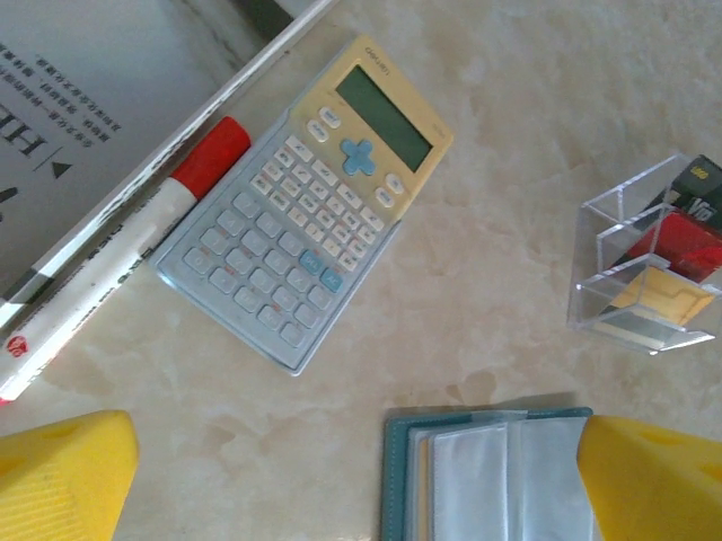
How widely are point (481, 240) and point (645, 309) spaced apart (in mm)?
130

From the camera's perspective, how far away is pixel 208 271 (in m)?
0.184

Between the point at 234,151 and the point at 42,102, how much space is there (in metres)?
0.071

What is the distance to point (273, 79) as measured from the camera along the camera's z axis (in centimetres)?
22.0

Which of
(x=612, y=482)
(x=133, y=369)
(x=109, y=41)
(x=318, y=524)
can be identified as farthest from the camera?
(x=318, y=524)

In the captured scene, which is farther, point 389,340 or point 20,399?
point 389,340

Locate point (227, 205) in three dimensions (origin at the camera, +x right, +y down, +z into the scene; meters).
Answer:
(-0.054, -0.029, 0.190)

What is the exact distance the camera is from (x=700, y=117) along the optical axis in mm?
422

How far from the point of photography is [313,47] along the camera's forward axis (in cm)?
23.2

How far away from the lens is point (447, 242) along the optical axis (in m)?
0.265

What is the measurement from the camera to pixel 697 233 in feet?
0.948

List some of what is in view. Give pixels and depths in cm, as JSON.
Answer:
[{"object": "open card holder", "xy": [485, 478], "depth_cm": 25.1}, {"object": "calculator", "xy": [305, 203], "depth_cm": 20.5}]

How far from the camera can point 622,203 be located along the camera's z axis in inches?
11.87

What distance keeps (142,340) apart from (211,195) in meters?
0.068

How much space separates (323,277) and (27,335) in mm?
115

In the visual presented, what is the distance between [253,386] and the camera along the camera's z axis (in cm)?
20.5

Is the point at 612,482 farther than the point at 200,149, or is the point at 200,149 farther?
the point at 200,149

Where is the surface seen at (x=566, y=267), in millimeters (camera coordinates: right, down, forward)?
(152, -5, 315)
